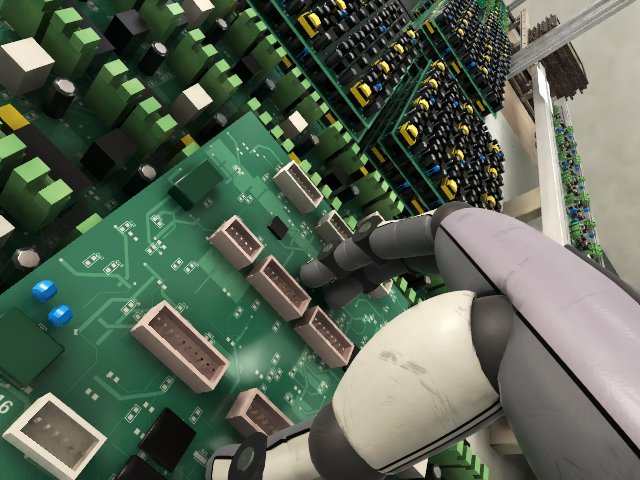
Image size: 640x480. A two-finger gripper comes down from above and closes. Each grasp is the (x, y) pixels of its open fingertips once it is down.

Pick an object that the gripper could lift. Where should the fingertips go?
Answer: [[114, 193], [251, 183]]

